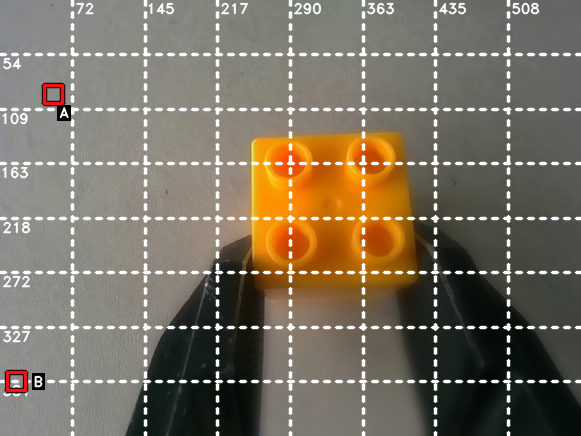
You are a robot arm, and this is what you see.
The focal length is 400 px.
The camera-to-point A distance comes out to 0.145 m.
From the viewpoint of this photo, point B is 0.116 m away.
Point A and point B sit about 0.097 m from each other.
